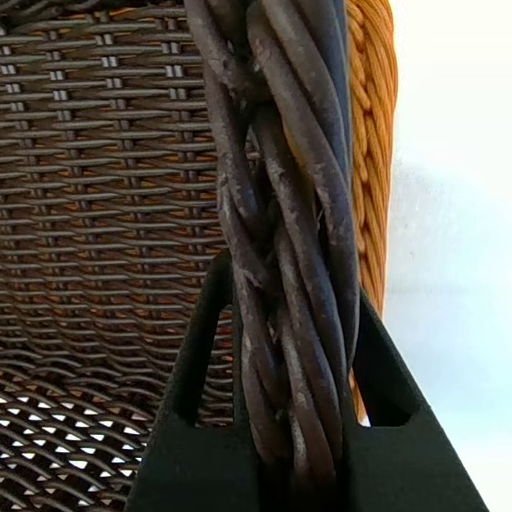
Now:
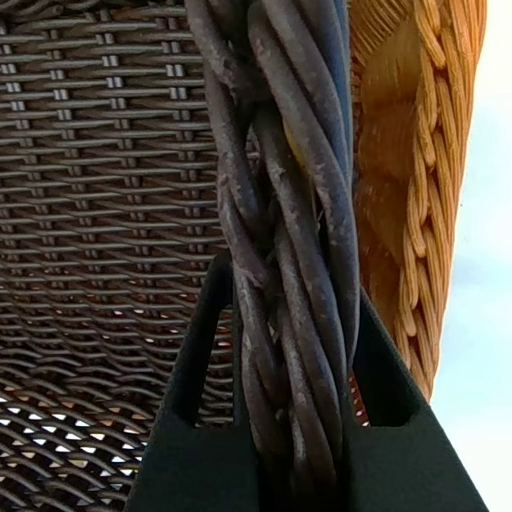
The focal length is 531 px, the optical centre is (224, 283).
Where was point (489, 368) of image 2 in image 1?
[446, 373]
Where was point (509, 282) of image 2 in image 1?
[458, 295]
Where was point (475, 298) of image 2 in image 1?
[430, 311]
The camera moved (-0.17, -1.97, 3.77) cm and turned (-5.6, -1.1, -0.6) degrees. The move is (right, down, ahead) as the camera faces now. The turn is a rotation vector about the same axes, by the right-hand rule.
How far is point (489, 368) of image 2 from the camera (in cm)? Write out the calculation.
Match in image 1: (446, 373)
Lens distortion: small
Without the rotation = (446, 373) rotated by (5.6, 1.1, 0.6) degrees = (455, 323)
Disparity in y = 323 - 368 = -45 px
Pixels from centre = 323 - 283 = 40 px
Depth = (focal length * move down - pixels from centre * move ahead) / disparity = (531 * (-1.97) - 40 * 3.77) / (-45) = (-1046.07 - 150.8) / (-45) = -1196.87 / (-45) = 26.6 cm
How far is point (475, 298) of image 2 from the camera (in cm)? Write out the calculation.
Match in image 1: (430, 311)
Lens distortion: small
Without the rotation = (430, 311) rotated by (5.6, 1.1, 0.6) degrees = (442, 261)
Disparity in y = 261 - 298 = -37 px
Pixels from centre = 261 - 283 = -22 px
Depth = (focal length * move down - pixels from centre * move ahead) / disparity = (531 * (-1.97) - (-22) * 3.77) / (-37) = (-1046.07 - (-82.94)) / (-37) = -963.13 / (-37) = 26.0 cm
